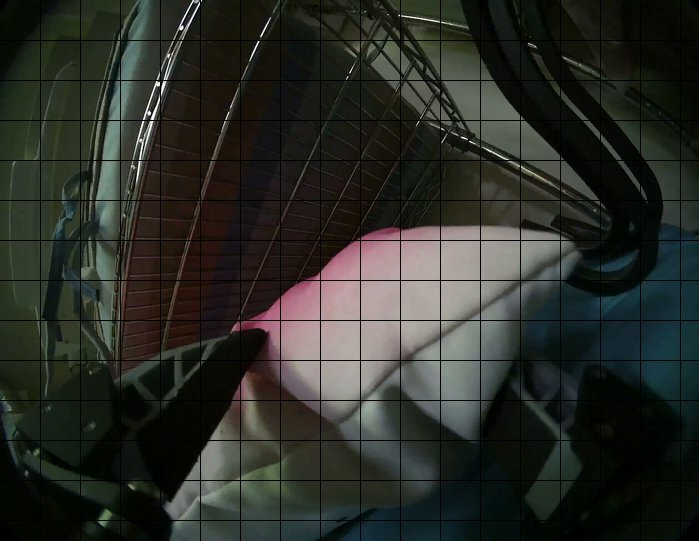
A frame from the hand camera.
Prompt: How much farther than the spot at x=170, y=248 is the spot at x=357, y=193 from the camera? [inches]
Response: around 5.7 inches

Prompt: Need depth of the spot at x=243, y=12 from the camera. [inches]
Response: around 5.8 inches

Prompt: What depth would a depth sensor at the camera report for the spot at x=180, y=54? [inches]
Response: around 5.1 inches

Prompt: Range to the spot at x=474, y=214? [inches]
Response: around 21.2 inches

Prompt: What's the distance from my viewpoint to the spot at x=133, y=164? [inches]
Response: around 6.6 inches

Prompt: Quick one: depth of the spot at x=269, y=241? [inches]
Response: around 12.2 inches

